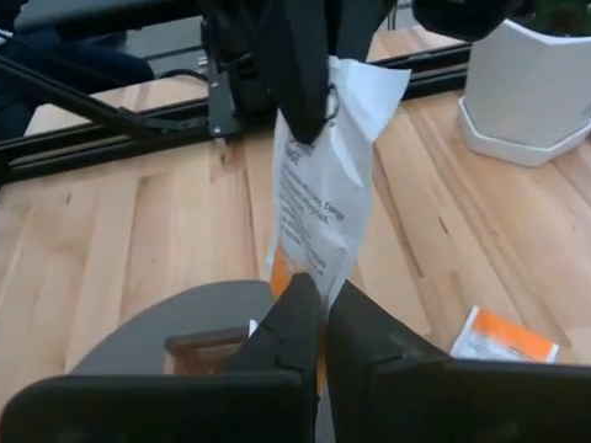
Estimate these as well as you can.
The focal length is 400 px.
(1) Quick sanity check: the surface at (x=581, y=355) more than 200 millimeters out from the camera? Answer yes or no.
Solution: yes
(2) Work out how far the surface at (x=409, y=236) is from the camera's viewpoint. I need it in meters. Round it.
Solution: 0.39 meters
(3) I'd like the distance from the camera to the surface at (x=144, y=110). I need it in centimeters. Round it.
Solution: 56 centimeters
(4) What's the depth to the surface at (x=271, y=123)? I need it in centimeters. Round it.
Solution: 51 centimeters
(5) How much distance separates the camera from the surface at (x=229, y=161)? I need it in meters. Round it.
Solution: 0.49 meters
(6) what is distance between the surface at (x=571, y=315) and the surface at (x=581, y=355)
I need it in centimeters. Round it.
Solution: 3 centimeters
